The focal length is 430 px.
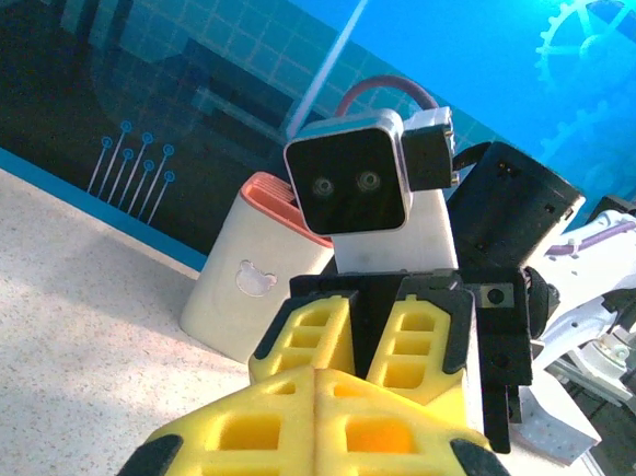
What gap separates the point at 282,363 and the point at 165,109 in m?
0.61

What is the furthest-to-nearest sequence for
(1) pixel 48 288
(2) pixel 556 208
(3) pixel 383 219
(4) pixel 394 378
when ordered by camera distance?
(1) pixel 48 288
(2) pixel 556 208
(3) pixel 383 219
(4) pixel 394 378

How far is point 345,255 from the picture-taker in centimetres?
17.9

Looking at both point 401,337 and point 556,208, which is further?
point 556,208

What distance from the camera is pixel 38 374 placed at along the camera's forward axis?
1.276 ft

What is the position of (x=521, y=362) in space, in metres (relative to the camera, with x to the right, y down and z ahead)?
(0.075, 0.046, 0.158)

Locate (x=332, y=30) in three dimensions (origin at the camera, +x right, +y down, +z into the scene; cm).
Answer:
(2.0, -29.4, 59.9)

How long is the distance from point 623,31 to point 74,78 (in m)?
0.79

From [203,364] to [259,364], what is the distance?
0.42 metres

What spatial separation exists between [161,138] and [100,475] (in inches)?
18.82

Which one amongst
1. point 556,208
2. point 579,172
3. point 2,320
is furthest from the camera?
point 579,172

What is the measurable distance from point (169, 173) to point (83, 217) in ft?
0.47

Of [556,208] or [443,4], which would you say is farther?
[443,4]

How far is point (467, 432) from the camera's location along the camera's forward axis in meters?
0.06

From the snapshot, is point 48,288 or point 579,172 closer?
point 48,288

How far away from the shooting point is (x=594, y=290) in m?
0.34

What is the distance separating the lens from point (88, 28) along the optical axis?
0.60 m

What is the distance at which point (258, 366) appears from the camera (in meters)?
0.13

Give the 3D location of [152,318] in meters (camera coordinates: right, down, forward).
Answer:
(-0.207, 0.101, 0.528)

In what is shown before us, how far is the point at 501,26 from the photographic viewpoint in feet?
1.94

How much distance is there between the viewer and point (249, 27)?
60.0 centimetres

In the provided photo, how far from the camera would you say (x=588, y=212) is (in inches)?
27.14

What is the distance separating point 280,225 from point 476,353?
35.3cm
